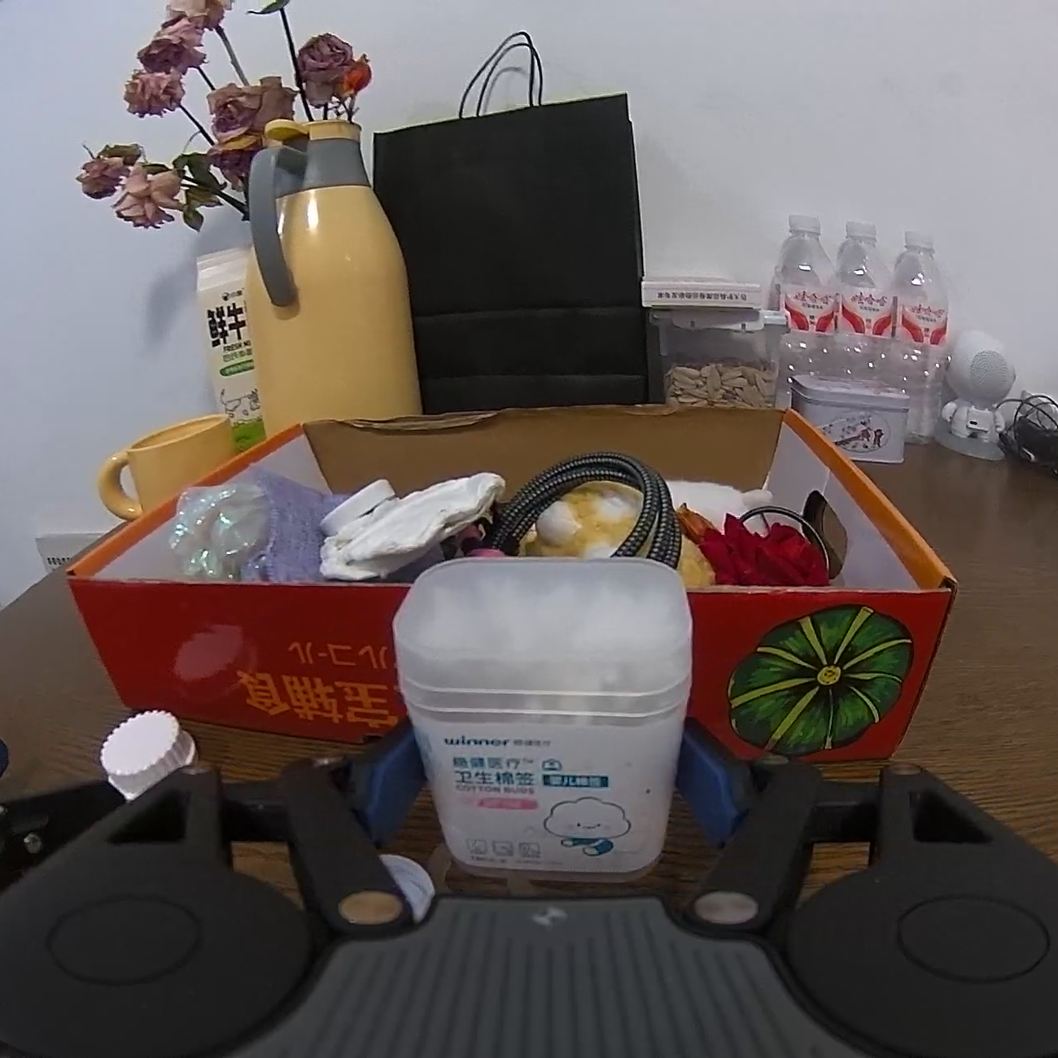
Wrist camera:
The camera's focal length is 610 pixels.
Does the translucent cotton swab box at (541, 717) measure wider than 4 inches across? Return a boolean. false
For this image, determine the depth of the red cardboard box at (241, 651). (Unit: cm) ~19.0 centimeters
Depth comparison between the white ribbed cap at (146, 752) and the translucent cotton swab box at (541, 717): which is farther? the white ribbed cap
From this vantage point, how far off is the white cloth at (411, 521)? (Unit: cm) ~23.0 centimeters
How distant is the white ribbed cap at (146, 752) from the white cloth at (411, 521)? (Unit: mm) ~138 millimeters
